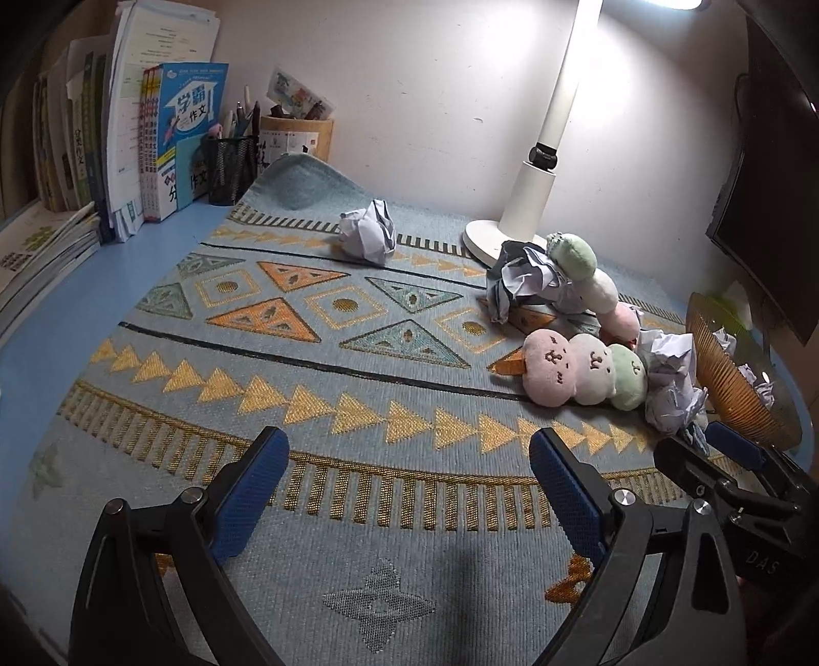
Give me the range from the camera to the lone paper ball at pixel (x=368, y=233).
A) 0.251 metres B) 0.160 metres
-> A
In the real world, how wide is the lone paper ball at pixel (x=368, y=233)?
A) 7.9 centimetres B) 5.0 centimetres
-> B
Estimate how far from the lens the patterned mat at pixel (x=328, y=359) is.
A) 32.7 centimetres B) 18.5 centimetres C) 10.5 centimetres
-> B
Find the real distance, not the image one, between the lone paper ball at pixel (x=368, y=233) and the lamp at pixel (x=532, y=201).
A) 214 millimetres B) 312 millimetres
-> A
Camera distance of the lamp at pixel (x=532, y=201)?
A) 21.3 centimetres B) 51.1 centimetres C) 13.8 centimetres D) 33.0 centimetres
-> D
